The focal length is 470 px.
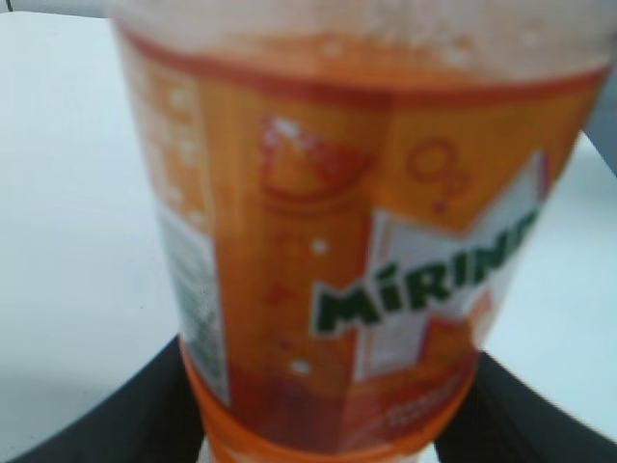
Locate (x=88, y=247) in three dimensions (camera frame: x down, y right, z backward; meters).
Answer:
(0.016, -0.111, -0.240)

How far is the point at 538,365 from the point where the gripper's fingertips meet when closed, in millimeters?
133

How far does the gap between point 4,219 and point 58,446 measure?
221 mm

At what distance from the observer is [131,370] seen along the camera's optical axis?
19.1 cm

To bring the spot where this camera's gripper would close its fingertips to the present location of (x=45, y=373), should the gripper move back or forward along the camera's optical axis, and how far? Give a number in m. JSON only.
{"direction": "forward", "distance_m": 0.068}

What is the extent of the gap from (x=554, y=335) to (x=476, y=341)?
0.118 ft

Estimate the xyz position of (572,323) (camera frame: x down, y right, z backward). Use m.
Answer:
(0.051, 0.124, -0.225)

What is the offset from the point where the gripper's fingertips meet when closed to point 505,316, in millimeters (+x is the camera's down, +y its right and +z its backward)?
(12, 90, -105)

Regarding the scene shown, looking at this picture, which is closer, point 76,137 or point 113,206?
point 113,206

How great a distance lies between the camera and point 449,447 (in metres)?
0.100

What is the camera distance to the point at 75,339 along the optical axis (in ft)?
0.655

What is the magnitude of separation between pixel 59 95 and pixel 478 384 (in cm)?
35.9

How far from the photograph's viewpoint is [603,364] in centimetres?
20.9

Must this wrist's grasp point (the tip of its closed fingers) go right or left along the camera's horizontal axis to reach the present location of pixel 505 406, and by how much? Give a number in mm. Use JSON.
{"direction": "right", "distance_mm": 30}

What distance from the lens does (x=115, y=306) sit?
214 mm

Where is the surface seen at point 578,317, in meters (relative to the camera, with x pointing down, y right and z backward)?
(0.048, 0.128, -0.227)

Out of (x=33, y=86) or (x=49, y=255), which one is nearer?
(x=49, y=255)

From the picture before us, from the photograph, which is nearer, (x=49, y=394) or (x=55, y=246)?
(x=49, y=394)

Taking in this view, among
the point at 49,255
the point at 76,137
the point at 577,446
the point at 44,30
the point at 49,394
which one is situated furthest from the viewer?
the point at 44,30

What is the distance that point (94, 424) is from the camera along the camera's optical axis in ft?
0.247

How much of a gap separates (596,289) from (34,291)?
270 millimetres

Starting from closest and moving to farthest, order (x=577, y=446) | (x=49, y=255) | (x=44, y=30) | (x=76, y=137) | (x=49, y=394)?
(x=577, y=446)
(x=49, y=394)
(x=49, y=255)
(x=76, y=137)
(x=44, y=30)

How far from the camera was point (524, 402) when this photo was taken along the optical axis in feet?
0.269

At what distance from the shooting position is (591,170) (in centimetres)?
32.2

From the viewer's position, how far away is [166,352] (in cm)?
9.9

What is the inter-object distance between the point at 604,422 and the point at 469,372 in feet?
0.454
